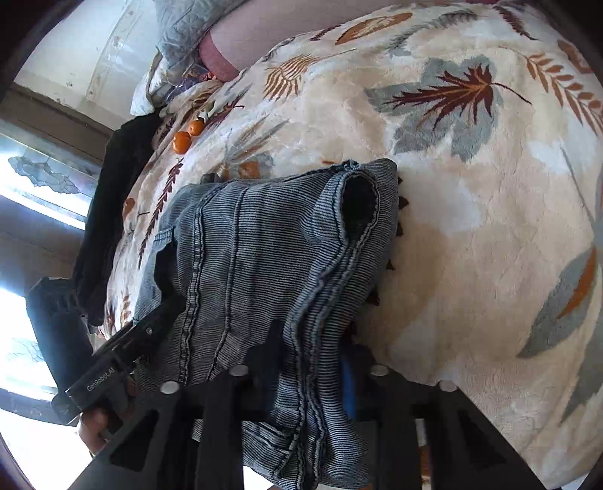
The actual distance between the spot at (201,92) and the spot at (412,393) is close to 75.4 cm.
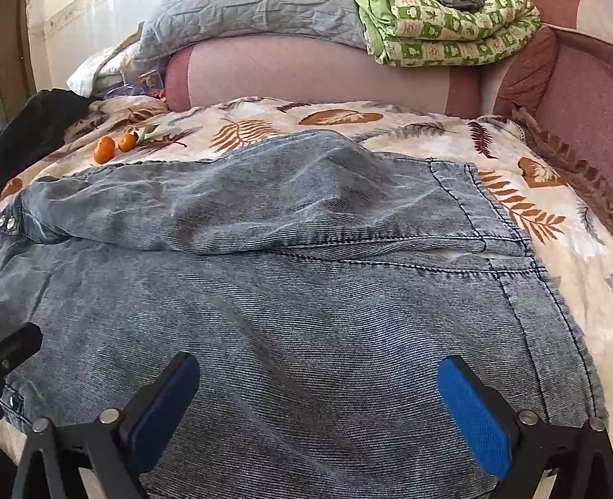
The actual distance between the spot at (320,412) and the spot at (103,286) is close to 18.2 cm.
